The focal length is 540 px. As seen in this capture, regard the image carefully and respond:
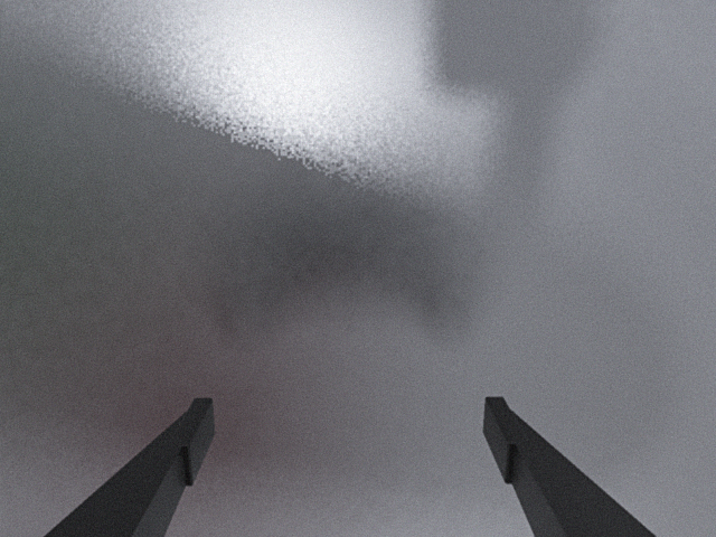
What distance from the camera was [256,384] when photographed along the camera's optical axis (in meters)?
0.217

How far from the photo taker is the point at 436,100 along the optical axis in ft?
0.607

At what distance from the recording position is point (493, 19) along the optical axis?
0.583 ft

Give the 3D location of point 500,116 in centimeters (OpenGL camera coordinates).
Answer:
(5.0, 5.3, -18.7)

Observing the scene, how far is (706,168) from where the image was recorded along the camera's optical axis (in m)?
0.194

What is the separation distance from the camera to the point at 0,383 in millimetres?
215

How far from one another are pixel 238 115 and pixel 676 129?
0.503 feet

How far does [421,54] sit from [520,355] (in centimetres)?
12.0

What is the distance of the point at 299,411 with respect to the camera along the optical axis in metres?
0.221

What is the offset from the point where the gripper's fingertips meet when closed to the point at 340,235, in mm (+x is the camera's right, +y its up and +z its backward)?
(-4, 61, -21)

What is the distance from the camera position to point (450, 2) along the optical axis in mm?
176

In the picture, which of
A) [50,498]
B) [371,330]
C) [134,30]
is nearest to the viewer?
[134,30]

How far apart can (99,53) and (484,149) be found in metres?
0.135

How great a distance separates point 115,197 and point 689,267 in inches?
8.48

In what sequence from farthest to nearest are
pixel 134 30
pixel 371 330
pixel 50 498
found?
1. pixel 50 498
2. pixel 371 330
3. pixel 134 30

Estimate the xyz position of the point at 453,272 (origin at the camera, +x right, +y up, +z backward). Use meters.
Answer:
(0.036, -0.001, -0.204)

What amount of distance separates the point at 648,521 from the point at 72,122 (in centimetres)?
28.7

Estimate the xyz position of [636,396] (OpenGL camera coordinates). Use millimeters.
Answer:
(115, -53, -222)

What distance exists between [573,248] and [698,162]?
5.2 cm

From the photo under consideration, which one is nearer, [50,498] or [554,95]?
[554,95]

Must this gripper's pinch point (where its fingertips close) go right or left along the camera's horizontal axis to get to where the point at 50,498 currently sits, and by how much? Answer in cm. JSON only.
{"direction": "left", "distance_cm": 12.9}

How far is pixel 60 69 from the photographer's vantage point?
0.180 metres

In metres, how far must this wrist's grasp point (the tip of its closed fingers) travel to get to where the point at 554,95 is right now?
0.129

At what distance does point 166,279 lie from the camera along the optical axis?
203mm
